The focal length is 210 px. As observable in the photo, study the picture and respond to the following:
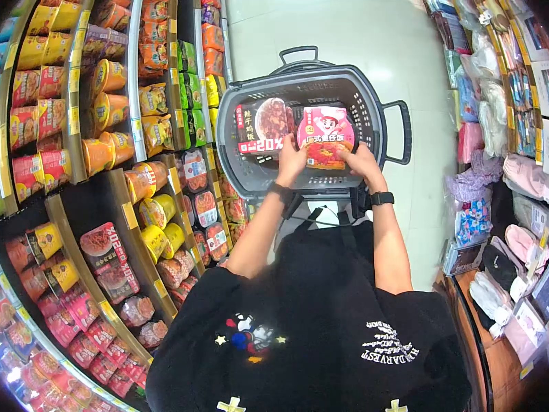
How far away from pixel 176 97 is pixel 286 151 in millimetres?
665

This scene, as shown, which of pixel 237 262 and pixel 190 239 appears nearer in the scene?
pixel 237 262

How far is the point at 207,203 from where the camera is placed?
1.11 metres

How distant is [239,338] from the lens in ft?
0.74

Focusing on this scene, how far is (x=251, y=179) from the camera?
0.73 metres

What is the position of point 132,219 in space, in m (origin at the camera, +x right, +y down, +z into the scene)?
(-0.496, 0.051, 0.615)

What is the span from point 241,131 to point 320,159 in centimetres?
27.4

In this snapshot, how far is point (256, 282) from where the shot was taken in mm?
326

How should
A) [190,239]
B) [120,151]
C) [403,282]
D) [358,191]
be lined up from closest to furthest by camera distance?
[403,282]
[358,191]
[120,151]
[190,239]

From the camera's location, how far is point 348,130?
0.51 meters

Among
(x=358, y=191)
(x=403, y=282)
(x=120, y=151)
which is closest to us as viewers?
(x=403, y=282)

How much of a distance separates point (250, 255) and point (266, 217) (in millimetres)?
83

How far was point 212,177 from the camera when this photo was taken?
1111 millimetres

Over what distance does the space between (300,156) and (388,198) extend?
22.7cm

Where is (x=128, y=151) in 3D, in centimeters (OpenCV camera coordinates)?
(-50.8, -18.8, 58.7)

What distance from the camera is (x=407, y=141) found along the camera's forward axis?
463 mm

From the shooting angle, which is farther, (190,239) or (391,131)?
(190,239)

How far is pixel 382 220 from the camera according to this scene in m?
0.38

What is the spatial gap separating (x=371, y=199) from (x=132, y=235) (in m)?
0.76

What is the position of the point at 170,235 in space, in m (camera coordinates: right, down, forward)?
(-0.442, 0.129, 0.814)

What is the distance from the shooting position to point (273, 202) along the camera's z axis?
44.1 cm

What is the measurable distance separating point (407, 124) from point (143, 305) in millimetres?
1191
